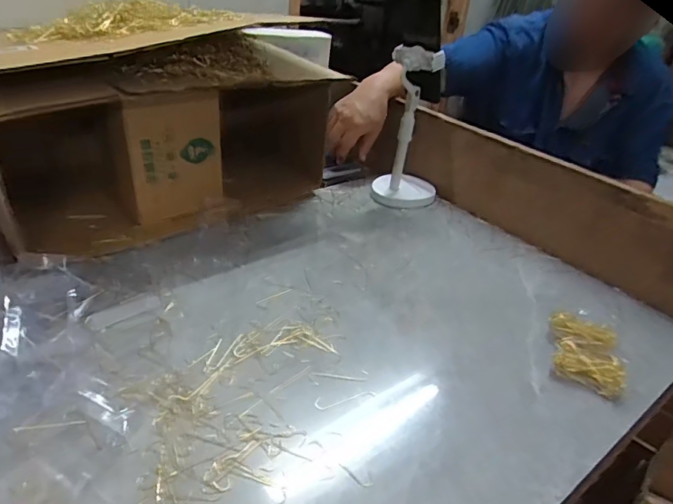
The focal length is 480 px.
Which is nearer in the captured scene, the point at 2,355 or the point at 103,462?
the point at 103,462

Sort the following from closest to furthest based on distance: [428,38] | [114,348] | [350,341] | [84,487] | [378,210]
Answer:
[84,487] → [114,348] → [350,341] → [428,38] → [378,210]

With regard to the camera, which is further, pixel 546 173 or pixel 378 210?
pixel 378 210

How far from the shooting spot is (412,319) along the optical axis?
0.61 meters

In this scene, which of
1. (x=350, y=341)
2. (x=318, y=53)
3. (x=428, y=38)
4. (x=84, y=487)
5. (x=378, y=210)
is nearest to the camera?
(x=84, y=487)

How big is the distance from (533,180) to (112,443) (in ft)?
2.44

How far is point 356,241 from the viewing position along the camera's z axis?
77.4cm

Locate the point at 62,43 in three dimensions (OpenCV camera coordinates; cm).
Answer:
(-33.3, -25.4, 56.9)

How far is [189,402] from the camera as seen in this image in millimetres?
457

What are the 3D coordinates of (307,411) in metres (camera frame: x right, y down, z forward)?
(-0.029, 0.156, 0.467)

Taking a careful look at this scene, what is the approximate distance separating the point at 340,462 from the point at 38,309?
0.35 m

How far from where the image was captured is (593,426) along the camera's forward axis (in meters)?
0.49

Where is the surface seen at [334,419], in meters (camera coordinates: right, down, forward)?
(-0.002, 0.163, 0.464)

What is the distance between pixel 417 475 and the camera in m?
0.42

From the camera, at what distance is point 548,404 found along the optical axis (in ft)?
1.68

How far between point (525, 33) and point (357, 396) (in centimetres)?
110.5

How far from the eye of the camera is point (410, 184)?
938 millimetres

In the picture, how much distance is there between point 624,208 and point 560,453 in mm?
399

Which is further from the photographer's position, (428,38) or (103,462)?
(428,38)

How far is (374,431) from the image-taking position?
0.46 metres

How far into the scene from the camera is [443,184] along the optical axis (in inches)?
40.80

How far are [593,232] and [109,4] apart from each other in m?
0.82

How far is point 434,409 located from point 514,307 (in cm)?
23.9
